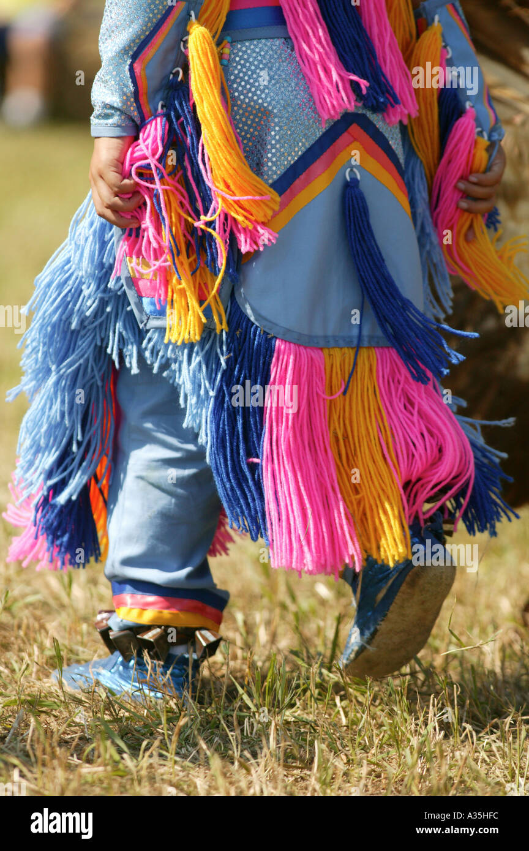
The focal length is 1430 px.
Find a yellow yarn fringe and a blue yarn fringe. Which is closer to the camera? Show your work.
Yellow yarn fringe: at (220, 129), depth: about 131.1 cm
Blue yarn fringe: at (71, 382), depth: about 147.0 cm
Depths: 131.1 < 147.0
Closer: yellow yarn fringe
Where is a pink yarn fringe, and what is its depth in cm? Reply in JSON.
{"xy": [304, 472], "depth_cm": 136.2}
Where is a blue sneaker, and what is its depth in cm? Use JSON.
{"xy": [395, 608], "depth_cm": 143.7}
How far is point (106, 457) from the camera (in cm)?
149.8
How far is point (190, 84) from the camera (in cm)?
132.5
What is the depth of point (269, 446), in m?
1.367
